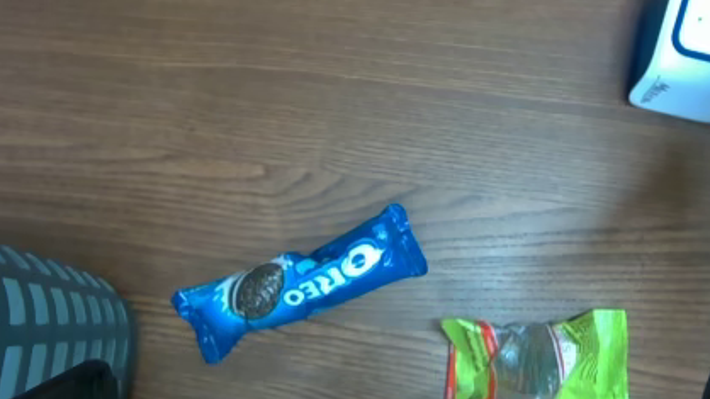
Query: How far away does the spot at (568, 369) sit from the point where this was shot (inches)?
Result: 15.0
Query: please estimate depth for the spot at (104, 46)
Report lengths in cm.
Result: 51.5
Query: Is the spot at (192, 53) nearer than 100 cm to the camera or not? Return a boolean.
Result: True
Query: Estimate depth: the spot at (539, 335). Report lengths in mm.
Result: 402
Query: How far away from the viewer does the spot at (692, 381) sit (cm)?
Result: 42.0
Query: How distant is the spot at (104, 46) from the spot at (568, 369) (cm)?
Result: 47.6
